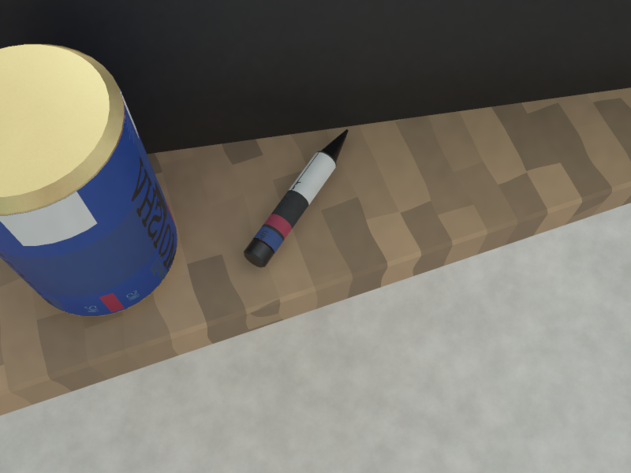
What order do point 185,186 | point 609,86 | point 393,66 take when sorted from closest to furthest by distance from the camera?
point 393,66 → point 185,186 → point 609,86

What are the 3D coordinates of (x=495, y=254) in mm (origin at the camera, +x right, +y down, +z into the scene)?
(381, 38, 1359)

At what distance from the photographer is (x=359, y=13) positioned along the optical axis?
0.931 feet

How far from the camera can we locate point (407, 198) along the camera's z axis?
1.108 ft

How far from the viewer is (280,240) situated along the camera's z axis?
0.32 meters

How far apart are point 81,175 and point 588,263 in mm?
1310

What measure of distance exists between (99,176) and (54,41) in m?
0.08

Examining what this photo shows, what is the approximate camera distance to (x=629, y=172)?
0.35 meters

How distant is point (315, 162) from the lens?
1.091 feet

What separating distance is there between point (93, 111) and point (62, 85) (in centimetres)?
1.7

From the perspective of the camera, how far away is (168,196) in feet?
1.11

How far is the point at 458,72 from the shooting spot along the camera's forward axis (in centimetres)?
33.2

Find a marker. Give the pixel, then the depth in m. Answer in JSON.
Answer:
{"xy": [293, 203], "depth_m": 0.321}

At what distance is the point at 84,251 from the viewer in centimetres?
24.8

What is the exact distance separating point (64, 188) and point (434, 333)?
113.3 centimetres

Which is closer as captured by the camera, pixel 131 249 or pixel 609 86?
pixel 131 249

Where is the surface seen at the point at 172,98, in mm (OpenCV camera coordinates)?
(-70, -67, 313)

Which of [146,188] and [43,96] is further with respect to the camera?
[146,188]
